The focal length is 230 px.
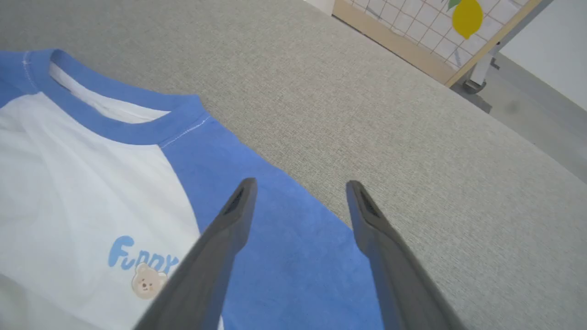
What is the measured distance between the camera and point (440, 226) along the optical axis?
19.7cm

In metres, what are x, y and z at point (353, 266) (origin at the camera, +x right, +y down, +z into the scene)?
(0.046, 0.079, 0.172)

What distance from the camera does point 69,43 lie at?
222mm

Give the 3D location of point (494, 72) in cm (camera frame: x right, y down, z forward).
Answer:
(68.4, -31.4, 74.0)

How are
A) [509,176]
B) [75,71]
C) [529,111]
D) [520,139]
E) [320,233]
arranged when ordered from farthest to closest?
1. [529,111]
2. [520,139]
3. [509,176]
4. [75,71]
5. [320,233]

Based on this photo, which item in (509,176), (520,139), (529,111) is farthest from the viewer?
(529,111)

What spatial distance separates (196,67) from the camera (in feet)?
0.739

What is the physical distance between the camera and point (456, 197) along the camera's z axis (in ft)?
0.691

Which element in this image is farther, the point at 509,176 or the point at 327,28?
the point at 327,28

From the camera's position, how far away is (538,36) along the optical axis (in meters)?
0.599

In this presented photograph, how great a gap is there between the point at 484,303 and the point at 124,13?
0.453m

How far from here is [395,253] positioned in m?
0.068

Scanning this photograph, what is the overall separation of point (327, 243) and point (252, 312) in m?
0.073

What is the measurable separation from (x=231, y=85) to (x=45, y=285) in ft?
0.711

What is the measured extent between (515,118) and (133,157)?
1018mm

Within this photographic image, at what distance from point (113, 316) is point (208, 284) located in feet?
0.525

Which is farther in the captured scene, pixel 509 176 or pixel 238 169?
pixel 509 176

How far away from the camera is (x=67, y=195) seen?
0.571ft

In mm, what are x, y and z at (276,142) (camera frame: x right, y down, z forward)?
(-15, -20, 206)

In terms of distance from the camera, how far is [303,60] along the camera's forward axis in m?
0.246

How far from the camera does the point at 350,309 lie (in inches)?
6.43

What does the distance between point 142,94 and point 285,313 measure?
221 mm

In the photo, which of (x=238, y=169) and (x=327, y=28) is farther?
(x=327, y=28)
